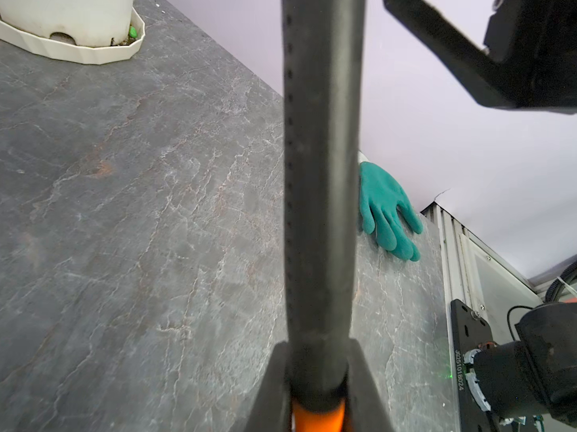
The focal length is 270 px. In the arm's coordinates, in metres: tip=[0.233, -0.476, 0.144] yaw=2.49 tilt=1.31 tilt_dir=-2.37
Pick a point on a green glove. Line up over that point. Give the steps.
Green glove: at (383, 199)
Spot straight below the gripper: (214, 420)
Offset right in the image ≈ 0.181 m
Offset up in the image ≈ 0.264 m
Image right, in the arm's axes = (cos(yaw), sin(yaw)) = (cos(2.49), sin(2.49)) = (-0.795, 0.606)
Image up, in the arm's axes = (-sin(yaw), cos(yaw)) = (-0.606, -0.795)
Move = offset right · image right + offset up · image up = 0.181 · (-0.795, 0.606) + 0.264 · (-0.606, -0.795) = (-0.304, -0.100) m
Goal = tip + move = (0.233, -0.476) + (-0.304, -0.100) = (-0.071, -0.576) m
Distance to move = √((-0.304)² + (-0.100)²) = 0.320 m
Lined up to begin with (within 0.02 m)? 0.320 ≥ 0.02, so no
